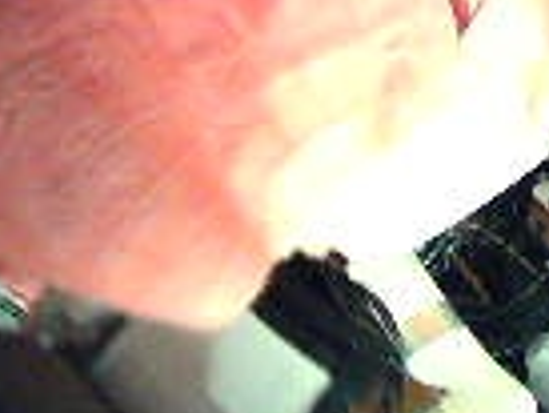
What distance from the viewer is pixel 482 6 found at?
4.85 inches

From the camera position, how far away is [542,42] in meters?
0.150

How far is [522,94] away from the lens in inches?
8.69

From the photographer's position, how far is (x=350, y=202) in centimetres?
27.8

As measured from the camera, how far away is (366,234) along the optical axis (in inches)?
13.04

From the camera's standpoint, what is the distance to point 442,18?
4.90 inches

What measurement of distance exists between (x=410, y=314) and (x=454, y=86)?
0.310 metres

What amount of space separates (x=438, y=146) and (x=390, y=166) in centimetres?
5.0

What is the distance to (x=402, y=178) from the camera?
271 mm

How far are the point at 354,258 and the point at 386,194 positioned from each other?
111mm

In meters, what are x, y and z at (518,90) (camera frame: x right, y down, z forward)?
(0.231, -0.096, 0.214)

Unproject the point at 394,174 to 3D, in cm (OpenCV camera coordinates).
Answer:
(10.4, -2.5, 26.3)

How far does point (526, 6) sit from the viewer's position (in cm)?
12.4

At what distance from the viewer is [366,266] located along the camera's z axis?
398 mm

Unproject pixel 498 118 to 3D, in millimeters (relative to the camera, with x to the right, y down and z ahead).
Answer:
(219, -73, 240)

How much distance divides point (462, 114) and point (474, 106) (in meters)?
0.015
